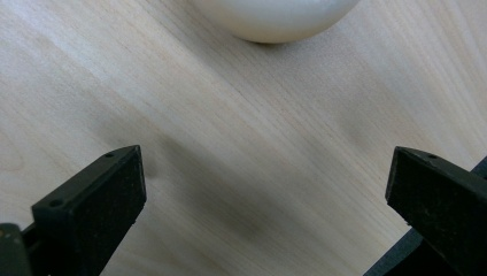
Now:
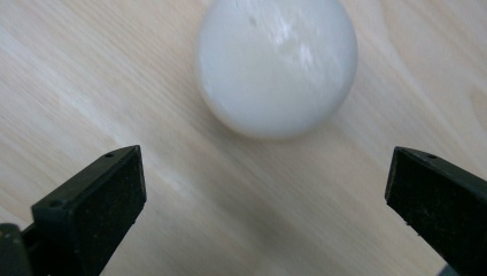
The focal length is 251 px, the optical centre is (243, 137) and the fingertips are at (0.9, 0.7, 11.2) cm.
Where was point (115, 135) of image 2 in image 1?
[51, 32]
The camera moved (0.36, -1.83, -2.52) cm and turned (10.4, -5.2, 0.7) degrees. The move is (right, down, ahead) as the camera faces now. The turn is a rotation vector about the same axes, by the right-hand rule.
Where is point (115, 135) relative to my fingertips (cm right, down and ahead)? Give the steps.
Same point in image 1: (51, 32)
Lens distortion: small
With the camera's turn undone = (51, 32) rotated by (-10.4, 5.2, -0.7) degrees = (93, 89)
Parallax in y = 89 - 135 = -46 px
Pixels from centre = 89 - 137 = -48 px
Depth = (focal length * move down - pixels from centre * move ahead) / parallax = (251 * (-1.83) - (-48) * (-2.52)) / (-46) = (-459.33 - 120.96) / (-46) = -580.29 / (-46) = 12.6 cm
Right of the camera = (x - centre x) * depth / focal length = (115 - 243) * 12.6 / 251 = -6.4 cm
Down from the camera = (y - centre y) * depth / focal length = (135 - 137) * 12.6 / 251 = -0.1 cm
From the fingertips = (right, down, depth) - fingertips = (-6.4, -0.1, 12.6) - (0.9, 0.7, 11.2) = (-7.3, -0.8, 1.4) cm
Would the fingertips close on that exact spot? no
